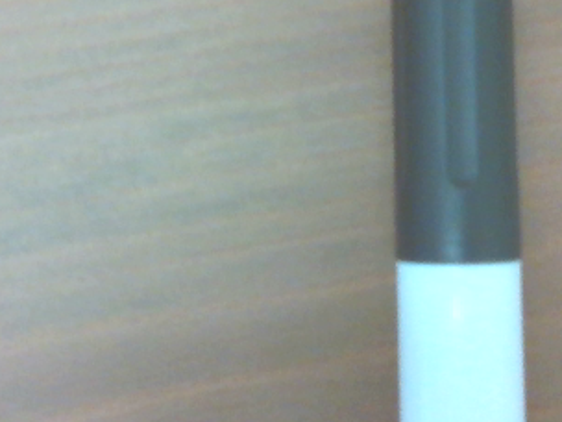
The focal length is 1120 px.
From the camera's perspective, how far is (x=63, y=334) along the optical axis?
0.511 ft

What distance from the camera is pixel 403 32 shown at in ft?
0.463

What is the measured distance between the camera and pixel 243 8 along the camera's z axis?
0.154 m

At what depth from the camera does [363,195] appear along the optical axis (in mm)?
158

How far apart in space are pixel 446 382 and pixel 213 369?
0.119ft

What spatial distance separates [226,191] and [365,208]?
20mm

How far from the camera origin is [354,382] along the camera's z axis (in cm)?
16.0

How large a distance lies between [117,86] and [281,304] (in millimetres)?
38

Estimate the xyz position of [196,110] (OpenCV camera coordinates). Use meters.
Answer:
(-0.012, -0.014, 0.155)

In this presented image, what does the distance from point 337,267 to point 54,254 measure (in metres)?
0.040

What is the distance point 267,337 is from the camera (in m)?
0.158

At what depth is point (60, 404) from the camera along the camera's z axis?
15.6 centimetres

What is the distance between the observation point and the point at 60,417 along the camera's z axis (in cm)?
15.7

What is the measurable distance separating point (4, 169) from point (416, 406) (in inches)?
2.50

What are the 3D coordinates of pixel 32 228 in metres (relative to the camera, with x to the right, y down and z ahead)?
(-0.035, 0.003, 0.154)

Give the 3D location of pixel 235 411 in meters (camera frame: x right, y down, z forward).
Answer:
(-0.006, 0.028, 0.159)

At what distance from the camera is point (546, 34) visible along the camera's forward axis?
15.9cm
